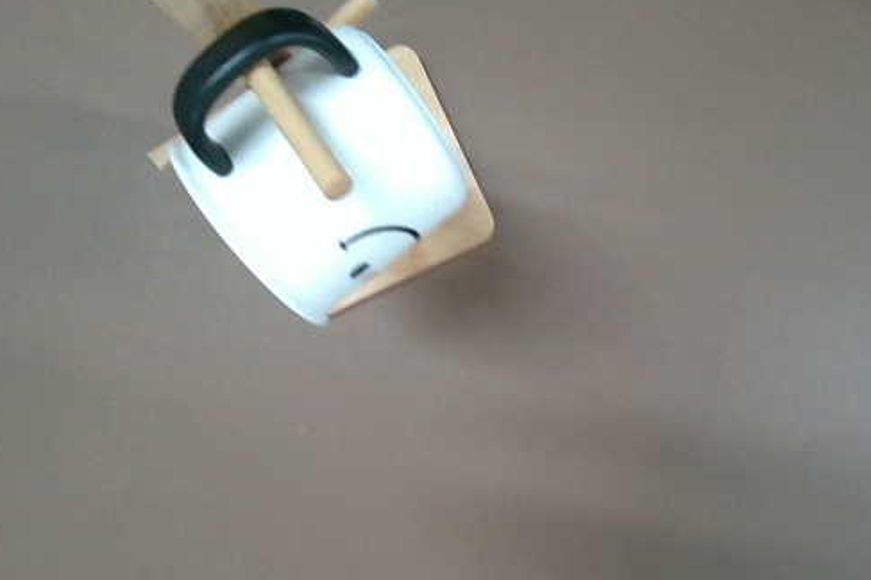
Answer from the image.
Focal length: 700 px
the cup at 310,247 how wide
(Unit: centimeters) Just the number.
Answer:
8.8
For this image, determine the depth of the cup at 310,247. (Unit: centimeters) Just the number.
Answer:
26.2
